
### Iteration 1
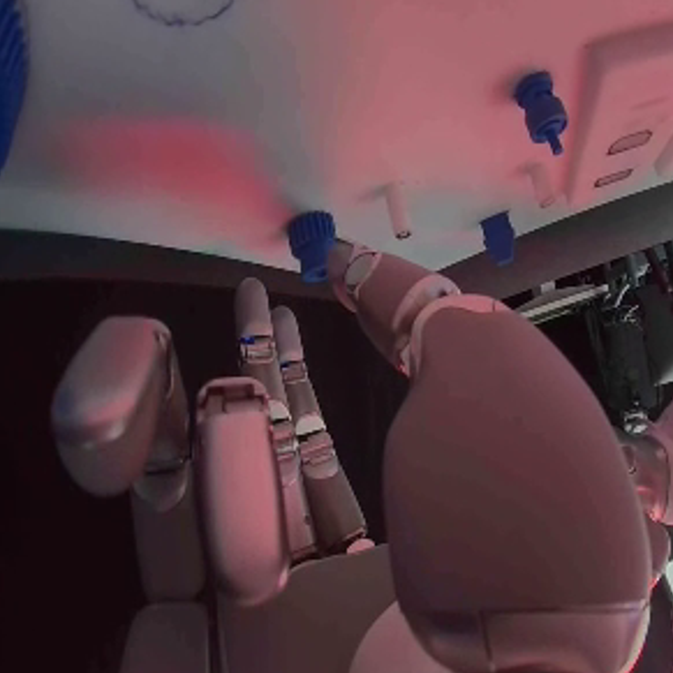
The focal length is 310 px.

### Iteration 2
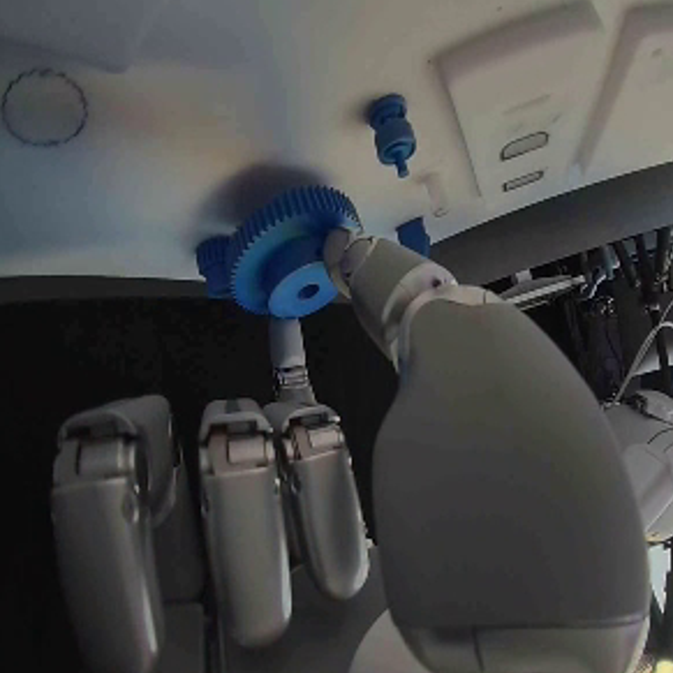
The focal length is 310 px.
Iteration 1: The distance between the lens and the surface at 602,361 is 68.5 inches.
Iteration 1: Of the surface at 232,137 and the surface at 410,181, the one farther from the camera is the surface at 410,181.
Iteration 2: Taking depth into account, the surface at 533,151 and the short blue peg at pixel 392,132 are 3.2 inches apart.
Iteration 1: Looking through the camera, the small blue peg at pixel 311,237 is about 5.4 inches away.
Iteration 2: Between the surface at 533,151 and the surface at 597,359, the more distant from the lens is the surface at 597,359.
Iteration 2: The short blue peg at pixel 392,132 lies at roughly 3.7 inches from the camera.
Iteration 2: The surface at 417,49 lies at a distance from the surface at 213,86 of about 2.3 inches.
